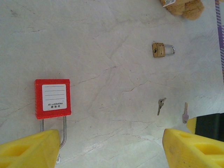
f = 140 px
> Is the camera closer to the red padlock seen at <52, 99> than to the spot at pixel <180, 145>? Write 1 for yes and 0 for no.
0
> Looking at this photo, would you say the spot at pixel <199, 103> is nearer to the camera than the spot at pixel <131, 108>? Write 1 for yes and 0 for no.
0
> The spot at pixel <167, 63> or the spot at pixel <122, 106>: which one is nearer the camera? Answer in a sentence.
In the comparison between the spot at pixel <167, 63> and the spot at pixel <122, 106>, the closer to the camera is the spot at pixel <122, 106>.
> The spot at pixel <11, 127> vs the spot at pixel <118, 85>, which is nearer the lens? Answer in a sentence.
The spot at pixel <11, 127> and the spot at pixel <118, 85> differ in depth, and the closer of them is the spot at pixel <11, 127>.
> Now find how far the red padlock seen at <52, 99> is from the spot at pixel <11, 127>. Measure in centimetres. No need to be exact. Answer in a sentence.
The red padlock seen at <52, 99> lies at a distance from the spot at pixel <11, 127> of about 5 cm.
